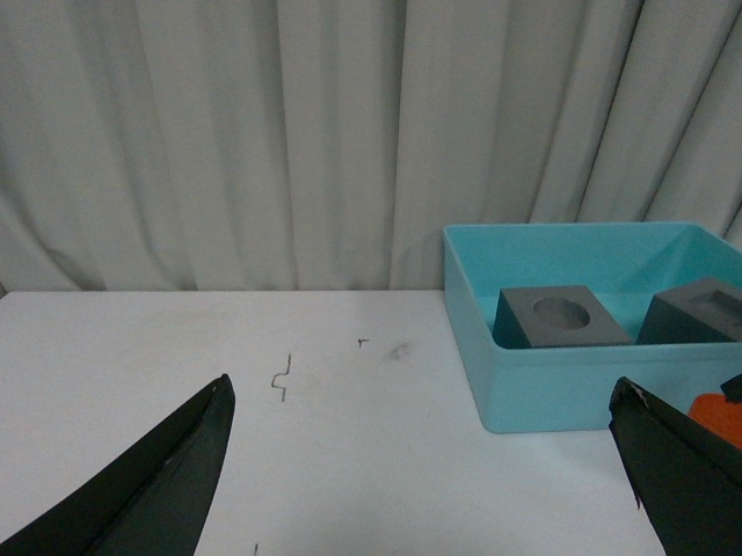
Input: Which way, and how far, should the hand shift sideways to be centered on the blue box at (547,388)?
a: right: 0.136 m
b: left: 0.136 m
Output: a: right: 0.136 m
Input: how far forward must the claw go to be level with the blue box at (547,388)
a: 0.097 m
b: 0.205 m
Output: b: 0.205 m
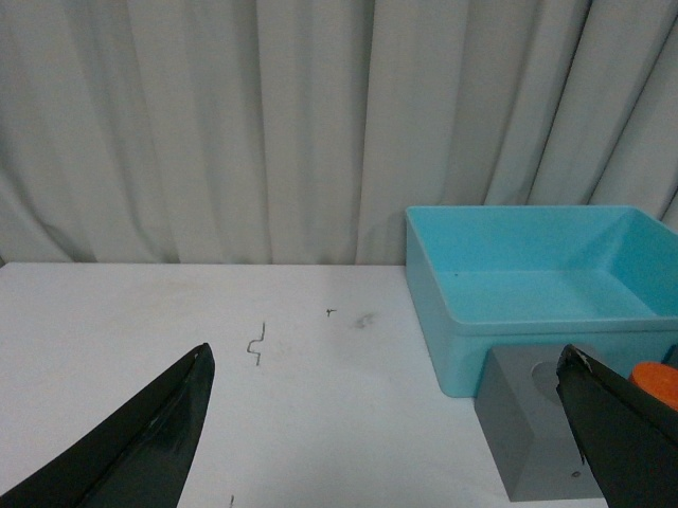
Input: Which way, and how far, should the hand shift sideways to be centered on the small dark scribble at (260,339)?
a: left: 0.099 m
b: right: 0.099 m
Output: a: left: 0.099 m
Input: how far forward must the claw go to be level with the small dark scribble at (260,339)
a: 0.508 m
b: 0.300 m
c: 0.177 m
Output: b: 0.300 m
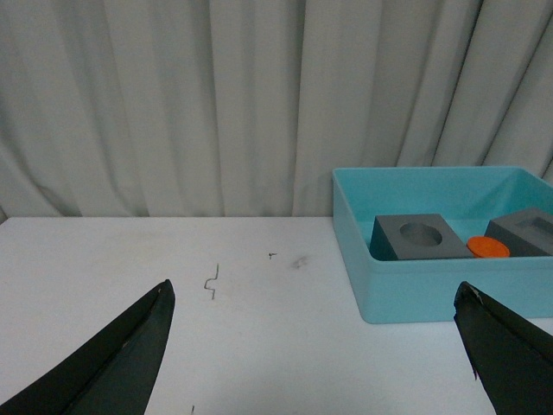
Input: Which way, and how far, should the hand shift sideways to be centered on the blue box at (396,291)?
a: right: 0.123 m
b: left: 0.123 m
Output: a: right: 0.123 m
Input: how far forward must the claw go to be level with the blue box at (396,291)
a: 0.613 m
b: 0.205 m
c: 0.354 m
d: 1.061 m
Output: b: 0.205 m
